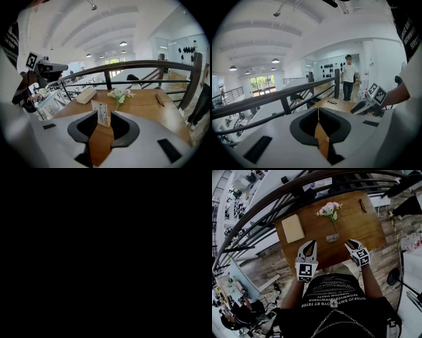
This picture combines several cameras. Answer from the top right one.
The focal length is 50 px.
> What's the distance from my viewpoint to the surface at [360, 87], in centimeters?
It's roughly 225.0cm from the lens.
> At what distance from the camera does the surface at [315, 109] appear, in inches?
About 3.8in.
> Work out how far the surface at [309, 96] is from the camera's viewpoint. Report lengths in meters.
Its depth is about 2.542m.
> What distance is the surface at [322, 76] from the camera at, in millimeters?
That's 4237mm.
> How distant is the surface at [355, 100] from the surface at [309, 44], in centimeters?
331.1cm or so.
